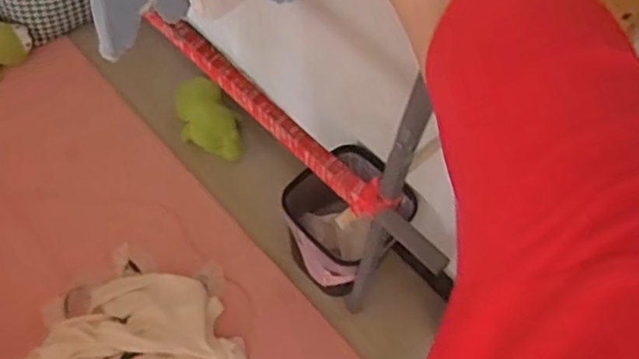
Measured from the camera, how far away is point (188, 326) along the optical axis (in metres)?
1.327

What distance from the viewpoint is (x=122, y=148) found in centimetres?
156.9

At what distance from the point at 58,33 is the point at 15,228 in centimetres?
56.7

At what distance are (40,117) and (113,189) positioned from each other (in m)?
0.310

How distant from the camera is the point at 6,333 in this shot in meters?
1.330

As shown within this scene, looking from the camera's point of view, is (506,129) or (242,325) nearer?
(506,129)

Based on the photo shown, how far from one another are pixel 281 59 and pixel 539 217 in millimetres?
1243

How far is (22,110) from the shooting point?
1612 millimetres

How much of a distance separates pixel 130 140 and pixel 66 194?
0.695 ft

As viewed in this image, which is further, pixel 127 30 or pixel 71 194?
pixel 71 194

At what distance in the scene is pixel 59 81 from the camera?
5.396ft

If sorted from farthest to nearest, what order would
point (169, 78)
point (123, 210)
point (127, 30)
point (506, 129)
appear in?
point (169, 78)
point (123, 210)
point (127, 30)
point (506, 129)

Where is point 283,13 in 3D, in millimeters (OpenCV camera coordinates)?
(-78, -354, 1328)

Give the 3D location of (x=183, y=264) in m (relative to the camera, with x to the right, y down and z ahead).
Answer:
(-0.320, 0.200, 1.431)

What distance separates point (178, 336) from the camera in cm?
131.4

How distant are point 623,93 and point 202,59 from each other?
874mm

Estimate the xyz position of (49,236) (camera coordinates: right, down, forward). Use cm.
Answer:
(-65.6, 13.8, 146.5)

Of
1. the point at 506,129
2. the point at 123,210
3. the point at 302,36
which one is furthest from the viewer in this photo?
the point at 123,210

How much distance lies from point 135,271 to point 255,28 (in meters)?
0.636

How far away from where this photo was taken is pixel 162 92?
1.746 metres

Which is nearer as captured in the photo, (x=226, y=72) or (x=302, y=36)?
(x=226, y=72)

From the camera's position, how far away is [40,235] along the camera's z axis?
1.465m

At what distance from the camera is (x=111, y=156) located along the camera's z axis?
5.113 ft
